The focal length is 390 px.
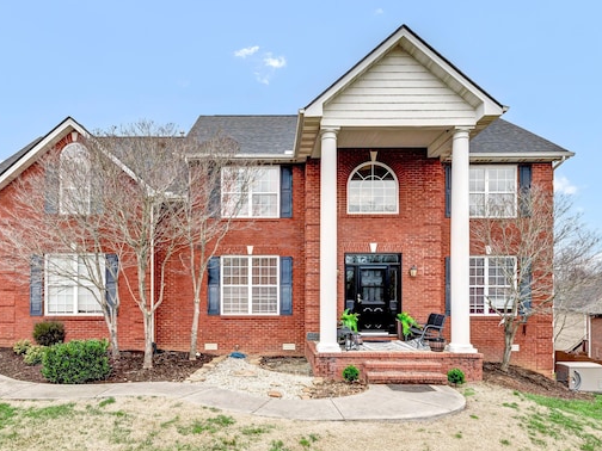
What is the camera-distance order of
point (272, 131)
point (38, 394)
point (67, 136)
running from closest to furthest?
point (38, 394)
point (67, 136)
point (272, 131)

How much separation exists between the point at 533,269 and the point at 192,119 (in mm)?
12004

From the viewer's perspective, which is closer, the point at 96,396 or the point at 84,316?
the point at 96,396

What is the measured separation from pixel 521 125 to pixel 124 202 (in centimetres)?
1276

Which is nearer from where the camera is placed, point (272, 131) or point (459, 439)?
point (459, 439)

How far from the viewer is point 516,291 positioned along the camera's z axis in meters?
10.3

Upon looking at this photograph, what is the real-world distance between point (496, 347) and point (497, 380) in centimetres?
271

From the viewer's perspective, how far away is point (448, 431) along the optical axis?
5.75 metres

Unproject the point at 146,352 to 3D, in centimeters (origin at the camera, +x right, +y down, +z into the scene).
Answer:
(-353, 290, 850)

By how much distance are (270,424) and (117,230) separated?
6230 mm

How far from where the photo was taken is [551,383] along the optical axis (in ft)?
33.5

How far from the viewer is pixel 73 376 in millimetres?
7340

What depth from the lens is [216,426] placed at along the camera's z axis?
17.7 feet

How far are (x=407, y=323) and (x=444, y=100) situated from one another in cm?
554

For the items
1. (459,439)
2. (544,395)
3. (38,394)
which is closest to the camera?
(459,439)

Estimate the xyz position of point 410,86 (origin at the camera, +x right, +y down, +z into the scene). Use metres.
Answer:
(2.41, -3.11, 8.98)

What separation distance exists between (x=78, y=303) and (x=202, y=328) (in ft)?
12.1

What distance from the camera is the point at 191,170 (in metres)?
9.45

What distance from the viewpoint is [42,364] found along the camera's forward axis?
8.02 meters

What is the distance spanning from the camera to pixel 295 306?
11248mm

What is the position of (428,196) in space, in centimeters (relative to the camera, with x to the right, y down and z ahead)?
(350, -81, 1113)

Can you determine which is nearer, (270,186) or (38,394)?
(38,394)

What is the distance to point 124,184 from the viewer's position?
8.92 m
